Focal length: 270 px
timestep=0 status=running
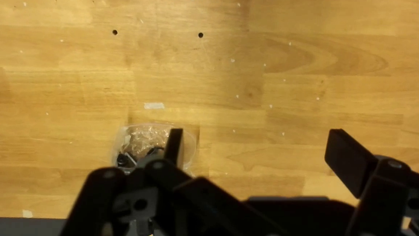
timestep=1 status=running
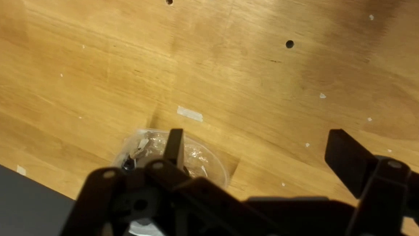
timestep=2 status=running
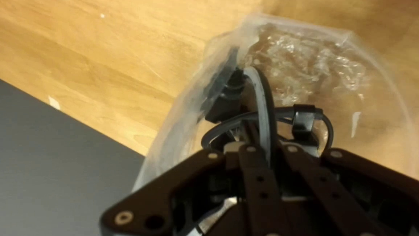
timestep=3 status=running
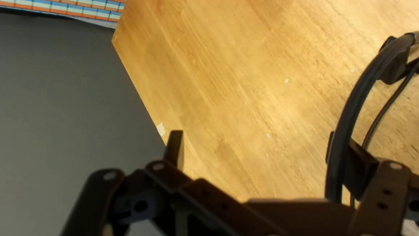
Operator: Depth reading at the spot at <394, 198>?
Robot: 8.8 cm
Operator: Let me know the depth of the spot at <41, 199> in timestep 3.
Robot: 54.9 cm
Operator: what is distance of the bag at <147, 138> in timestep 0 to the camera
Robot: 56.9 cm
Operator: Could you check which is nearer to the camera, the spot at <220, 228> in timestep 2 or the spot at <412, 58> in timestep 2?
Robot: the spot at <220, 228> in timestep 2
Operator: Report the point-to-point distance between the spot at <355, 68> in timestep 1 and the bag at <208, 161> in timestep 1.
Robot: 23.8 cm
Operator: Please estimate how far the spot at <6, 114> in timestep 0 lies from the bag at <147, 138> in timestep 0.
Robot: 30.0 cm
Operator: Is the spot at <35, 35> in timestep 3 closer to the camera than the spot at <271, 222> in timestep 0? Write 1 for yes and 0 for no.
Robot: 0
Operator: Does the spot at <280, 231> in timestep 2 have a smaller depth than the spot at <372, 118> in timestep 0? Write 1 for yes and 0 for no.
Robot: 1
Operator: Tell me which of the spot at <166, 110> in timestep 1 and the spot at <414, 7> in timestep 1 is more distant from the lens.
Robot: the spot at <166, 110> in timestep 1
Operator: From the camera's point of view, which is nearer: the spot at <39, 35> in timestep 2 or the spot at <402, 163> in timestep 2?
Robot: the spot at <402, 163> in timestep 2
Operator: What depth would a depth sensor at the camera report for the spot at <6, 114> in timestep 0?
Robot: 56.2 cm
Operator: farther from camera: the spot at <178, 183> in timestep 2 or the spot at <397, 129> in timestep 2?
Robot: the spot at <397, 129> in timestep 2
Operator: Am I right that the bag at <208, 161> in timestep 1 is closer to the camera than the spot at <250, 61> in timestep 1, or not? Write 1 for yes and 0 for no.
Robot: 0
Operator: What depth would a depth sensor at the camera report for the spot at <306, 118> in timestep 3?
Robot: 30.8 cm
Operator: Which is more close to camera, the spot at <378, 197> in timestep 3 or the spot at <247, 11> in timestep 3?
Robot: the spot at <378, 197> in timestep 3
